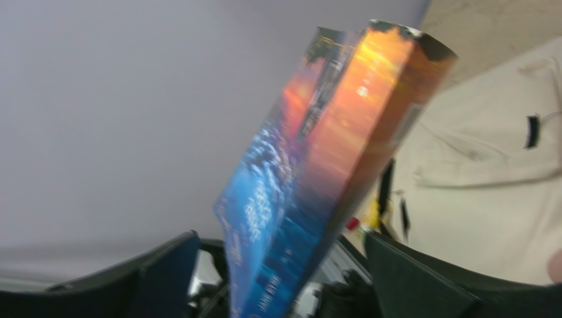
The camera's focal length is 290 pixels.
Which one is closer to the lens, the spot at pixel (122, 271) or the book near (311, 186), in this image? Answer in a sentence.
When the spot at pixel (122, 271) and the book near (311, 186) are compared by distance to the camera, the closer is the spot at pixel (122, 271).
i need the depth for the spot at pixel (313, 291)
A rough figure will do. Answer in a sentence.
The distance between the lens and the spot at pixel (313, 291) is 566 mm.
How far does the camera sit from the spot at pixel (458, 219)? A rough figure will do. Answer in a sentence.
Seen from the camera, the spot at pixel (458, 219) lies at a depth of 447 mm.
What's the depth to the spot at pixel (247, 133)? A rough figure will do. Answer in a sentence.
The camera is separated from the spot at pixel (247, 133) by 730 mm.
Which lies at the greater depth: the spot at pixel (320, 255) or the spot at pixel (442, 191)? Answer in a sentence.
As for the spot at pixel (320, 255) and the spot at pixel (442, 191), the farther away is the spot at pixel (442, 191).
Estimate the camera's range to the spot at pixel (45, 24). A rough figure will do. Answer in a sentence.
Along the camera's viewing axis, the spot at pixel (45, 24) is 549 mm out.
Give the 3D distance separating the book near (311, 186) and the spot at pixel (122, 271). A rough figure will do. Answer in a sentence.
The vector from the book near (311, 186) to the spot at pixel (122, 271) has a length of 84 mm.
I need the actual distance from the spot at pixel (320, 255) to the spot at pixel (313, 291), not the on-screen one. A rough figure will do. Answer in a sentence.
Going straight from the spot at pixel (320, 255) to the spot at pixel (313, 291) covers 455 mm.
